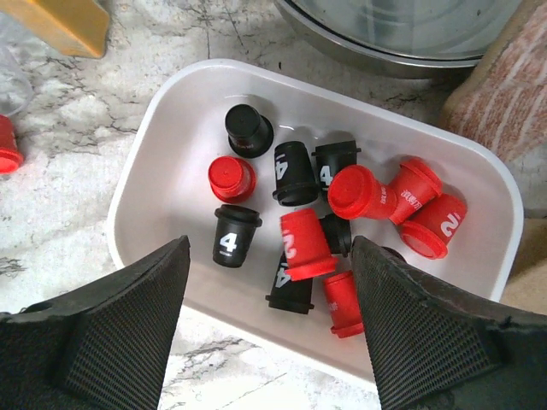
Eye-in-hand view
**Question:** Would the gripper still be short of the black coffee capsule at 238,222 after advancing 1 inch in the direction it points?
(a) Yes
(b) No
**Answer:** (a) Yes

